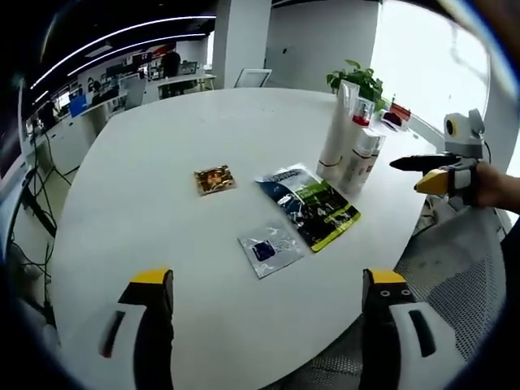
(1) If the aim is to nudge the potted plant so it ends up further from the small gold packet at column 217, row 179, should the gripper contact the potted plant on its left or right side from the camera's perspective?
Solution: left
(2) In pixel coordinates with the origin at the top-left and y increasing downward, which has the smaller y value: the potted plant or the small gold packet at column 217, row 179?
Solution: the potted plant
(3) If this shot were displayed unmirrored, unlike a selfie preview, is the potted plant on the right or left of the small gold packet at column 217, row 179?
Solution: right
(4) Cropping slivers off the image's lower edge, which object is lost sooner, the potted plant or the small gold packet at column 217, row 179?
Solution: the small gold packet
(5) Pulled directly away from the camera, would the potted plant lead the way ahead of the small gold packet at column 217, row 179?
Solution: yes
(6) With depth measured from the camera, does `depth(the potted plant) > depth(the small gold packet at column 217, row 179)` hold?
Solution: yes
